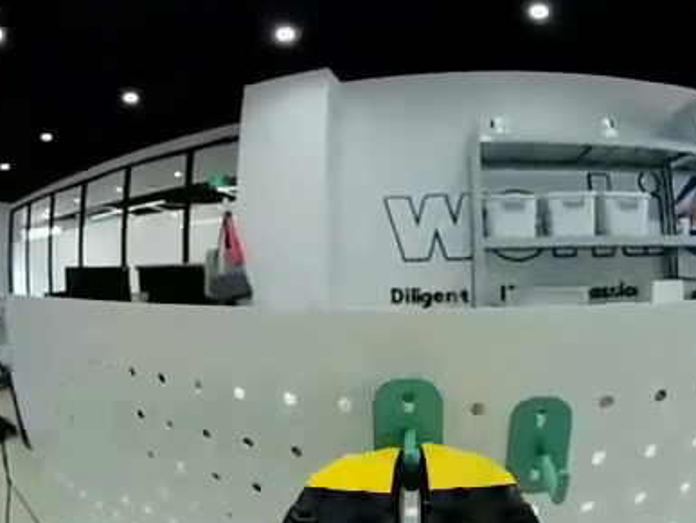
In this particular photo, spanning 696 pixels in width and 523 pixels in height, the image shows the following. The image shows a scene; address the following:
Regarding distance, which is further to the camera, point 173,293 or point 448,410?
point 173,293

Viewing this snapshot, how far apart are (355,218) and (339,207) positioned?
137 millimetres

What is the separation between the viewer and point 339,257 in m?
2.624

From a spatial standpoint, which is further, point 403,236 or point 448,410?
point 403,236

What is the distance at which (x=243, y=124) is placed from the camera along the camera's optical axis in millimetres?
2680

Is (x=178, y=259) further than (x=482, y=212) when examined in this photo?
Yes

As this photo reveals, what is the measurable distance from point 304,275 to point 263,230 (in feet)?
1.450

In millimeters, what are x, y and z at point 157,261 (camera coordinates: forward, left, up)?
(3810, 2106, 10)

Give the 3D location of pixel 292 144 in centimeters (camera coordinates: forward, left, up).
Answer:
(254.0, 40.3, 80.5)

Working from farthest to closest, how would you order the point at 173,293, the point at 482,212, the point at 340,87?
1. the point at 173,293
2. the point at 340,87
3. the point at 482,212

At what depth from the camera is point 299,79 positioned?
2.563 m

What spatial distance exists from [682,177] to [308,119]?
2.785 m

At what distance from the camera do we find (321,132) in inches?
97.73

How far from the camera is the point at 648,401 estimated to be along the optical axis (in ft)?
0.350

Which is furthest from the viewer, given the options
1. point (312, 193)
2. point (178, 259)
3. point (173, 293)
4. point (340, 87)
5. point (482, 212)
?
point (178, 259)

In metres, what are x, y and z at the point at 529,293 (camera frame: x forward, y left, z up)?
(2.152, -1.114, -0.200)

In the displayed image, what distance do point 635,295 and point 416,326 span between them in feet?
8.670

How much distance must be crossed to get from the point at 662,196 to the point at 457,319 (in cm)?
292.8

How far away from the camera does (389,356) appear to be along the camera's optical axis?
13.9 centimetres

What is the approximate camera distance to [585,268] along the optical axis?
211.2 centimetres

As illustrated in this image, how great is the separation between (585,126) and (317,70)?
6.508ft

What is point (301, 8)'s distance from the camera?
2.309 meters

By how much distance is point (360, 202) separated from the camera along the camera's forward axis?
264.8cm
